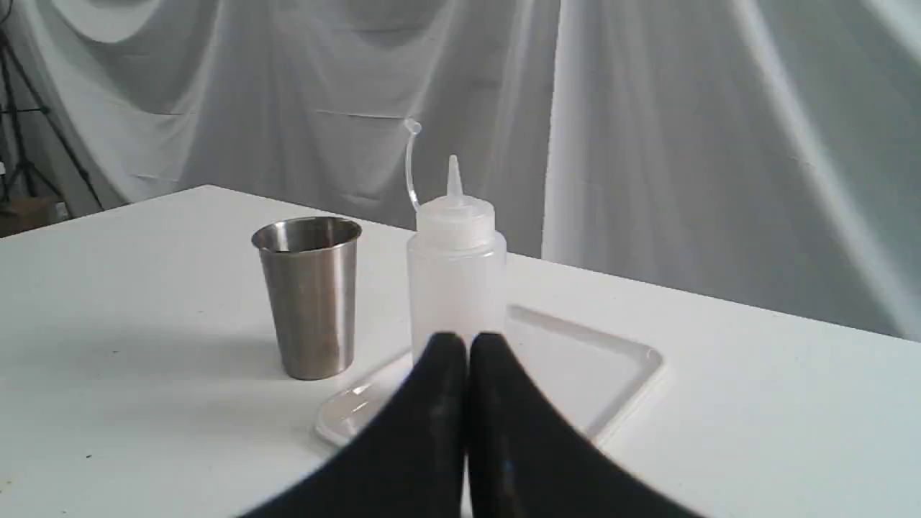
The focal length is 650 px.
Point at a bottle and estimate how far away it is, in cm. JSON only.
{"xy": [455, 247], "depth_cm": 42.7}
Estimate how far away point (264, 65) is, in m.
2.134
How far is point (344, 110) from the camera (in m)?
1.987
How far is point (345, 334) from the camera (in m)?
0.574
